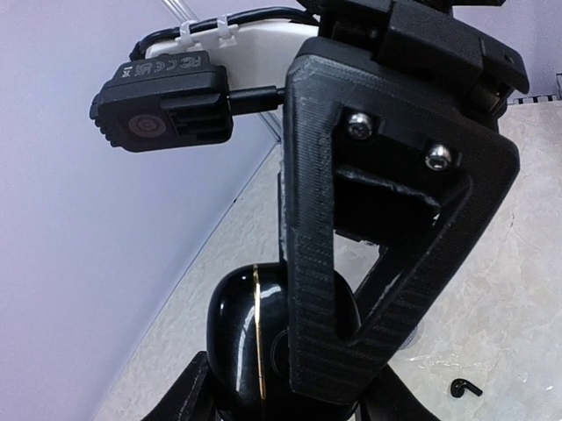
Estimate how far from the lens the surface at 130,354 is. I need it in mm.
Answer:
approximately 605 mm
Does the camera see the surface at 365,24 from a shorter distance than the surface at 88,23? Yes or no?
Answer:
yes
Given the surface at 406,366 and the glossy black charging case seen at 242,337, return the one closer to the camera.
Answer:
the glossy black charging case seen at 242,337
